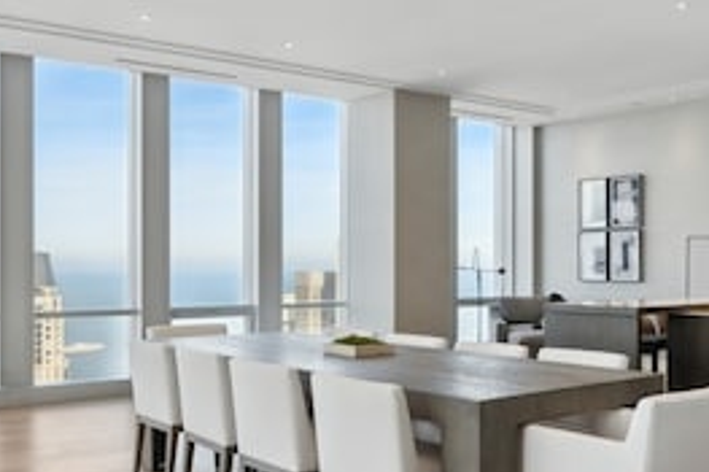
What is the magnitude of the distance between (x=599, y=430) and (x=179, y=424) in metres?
2.04

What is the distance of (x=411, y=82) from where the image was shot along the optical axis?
8.43 meters

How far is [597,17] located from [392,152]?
2755 millimetres

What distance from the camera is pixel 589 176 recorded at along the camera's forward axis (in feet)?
34.3

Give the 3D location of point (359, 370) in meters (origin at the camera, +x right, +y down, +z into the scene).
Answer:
(0.02, 0.57, 3.58)

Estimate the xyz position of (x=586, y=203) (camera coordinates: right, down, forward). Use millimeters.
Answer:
(2771, -374, 10456)

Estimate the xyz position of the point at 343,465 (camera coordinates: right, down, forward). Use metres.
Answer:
(-0.04, 0.83, 3.05)

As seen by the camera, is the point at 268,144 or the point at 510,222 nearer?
the point at 268,144

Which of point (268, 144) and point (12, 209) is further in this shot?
point (268, 144)

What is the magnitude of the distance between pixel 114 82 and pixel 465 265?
4784mm

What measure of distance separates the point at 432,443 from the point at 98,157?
200 inches

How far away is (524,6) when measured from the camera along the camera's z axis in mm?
6053

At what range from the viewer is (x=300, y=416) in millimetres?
3323

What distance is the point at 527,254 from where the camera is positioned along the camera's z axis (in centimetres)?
1095

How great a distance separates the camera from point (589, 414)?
3.31 metres

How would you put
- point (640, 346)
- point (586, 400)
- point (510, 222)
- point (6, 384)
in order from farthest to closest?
point (510, 222) > point (6, 384) > point (640, 346) > point (586, 400)

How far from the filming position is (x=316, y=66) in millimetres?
7689

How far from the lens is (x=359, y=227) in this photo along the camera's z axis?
9001 millimetres

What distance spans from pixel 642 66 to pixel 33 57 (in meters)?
5.41

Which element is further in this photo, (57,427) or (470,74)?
(470,74)

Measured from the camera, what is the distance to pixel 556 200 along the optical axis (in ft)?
35.6

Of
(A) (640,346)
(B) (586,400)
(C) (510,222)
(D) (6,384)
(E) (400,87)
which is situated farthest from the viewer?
(C) (510,222)

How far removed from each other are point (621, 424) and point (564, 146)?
305 inches
